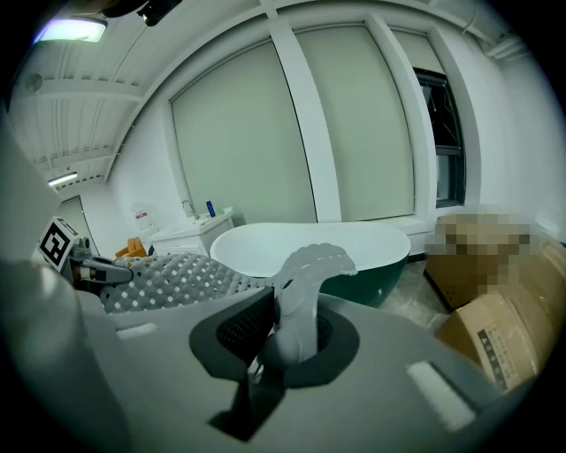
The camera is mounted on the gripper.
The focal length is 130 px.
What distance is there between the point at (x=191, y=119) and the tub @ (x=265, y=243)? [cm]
About 166.9 cm apart.
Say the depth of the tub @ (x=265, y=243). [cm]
About 112.0 cm.
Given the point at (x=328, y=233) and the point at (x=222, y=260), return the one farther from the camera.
That would be the point at (x=328, y=233).
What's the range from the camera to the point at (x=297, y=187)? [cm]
The camera is 119.9 cm from the point at (x=297, y=187).
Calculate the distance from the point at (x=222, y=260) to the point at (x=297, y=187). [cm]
Looks like 87.4 cm.
